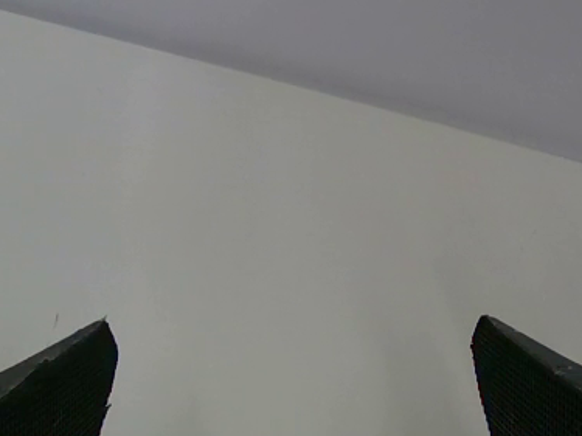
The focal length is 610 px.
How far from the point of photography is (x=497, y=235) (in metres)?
0.67

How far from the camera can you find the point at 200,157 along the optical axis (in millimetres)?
592

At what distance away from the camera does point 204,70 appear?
69.1 cm

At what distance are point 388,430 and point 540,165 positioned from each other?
0.50m

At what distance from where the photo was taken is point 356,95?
2.532 ft

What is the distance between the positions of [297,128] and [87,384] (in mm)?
566

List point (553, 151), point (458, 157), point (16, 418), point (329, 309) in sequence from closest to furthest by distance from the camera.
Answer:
point (16, 418)
point (329, 309)
point (458, 157)
point (553, 151)

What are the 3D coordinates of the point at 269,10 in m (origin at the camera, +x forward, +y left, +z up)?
(0.681, 0.024, 0.227)

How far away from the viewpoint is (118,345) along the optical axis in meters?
0.43

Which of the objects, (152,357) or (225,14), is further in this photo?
(225,14)

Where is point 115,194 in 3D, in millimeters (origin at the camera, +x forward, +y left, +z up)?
(523, 150, 19)

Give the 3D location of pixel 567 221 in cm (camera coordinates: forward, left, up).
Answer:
(73.6, -33.8, -0.4)

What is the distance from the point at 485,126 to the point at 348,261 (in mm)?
376

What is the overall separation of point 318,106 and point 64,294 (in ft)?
1.28

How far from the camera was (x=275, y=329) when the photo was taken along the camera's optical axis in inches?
18.92

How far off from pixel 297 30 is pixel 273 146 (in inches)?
6.07

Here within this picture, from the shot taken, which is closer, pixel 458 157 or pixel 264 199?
pixel 264 199

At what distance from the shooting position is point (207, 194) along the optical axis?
1.835ft

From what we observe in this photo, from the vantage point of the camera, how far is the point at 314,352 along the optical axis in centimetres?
47.8

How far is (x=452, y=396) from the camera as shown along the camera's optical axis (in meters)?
0.49

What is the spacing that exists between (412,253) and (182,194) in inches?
9.02

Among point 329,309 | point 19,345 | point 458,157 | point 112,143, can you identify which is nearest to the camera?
point 19,345

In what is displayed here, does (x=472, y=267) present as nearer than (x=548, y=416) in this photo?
No
